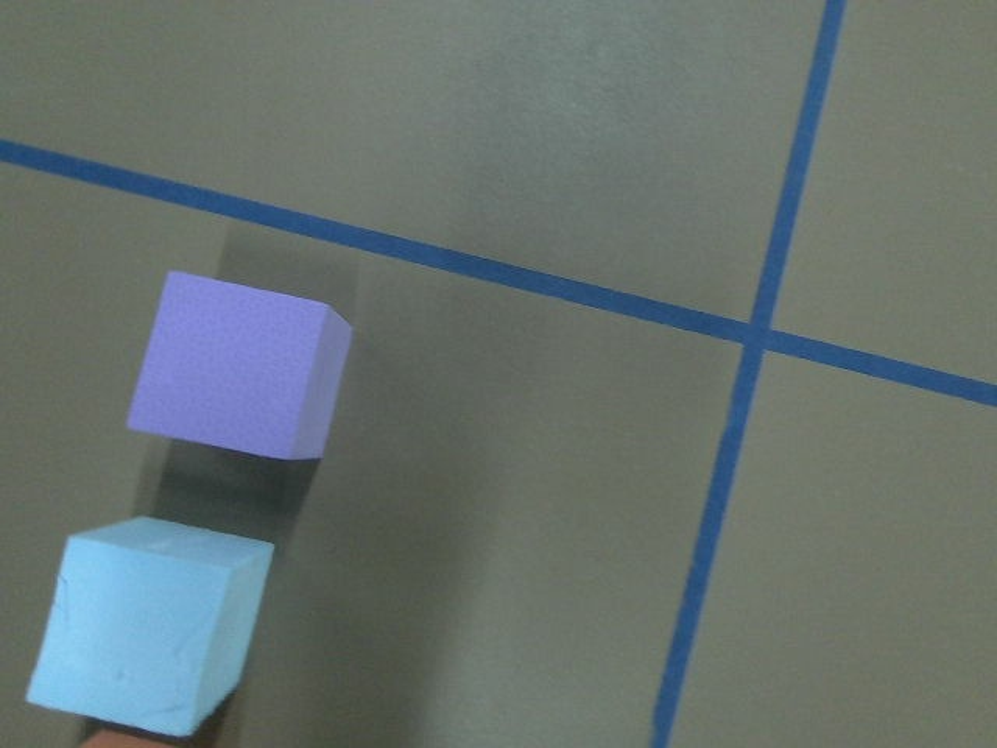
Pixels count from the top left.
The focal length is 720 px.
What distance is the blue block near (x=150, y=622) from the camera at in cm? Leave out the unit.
26.0

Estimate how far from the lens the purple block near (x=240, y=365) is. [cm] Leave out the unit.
26.5

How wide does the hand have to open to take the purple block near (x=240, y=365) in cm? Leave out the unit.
7.6

